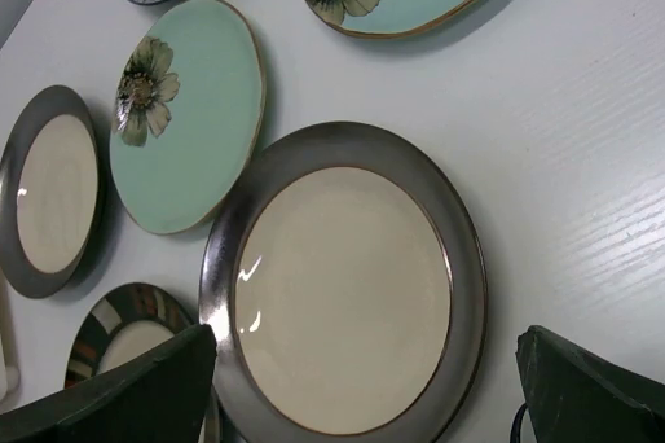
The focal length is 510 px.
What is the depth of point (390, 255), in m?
0.32
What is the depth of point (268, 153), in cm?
34.8
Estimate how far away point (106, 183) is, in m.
0.51
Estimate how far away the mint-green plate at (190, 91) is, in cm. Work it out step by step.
True size ≈ 19.5 cm
Opposite edges: (157, 232), (215, 0)
Size in the image = sqrt((215 - 157)^2 + (232 - 0)^2) = 239 px
Distance = focal length * true size / size in the image = 510 * 19.5 / 239 = 41.6 cm
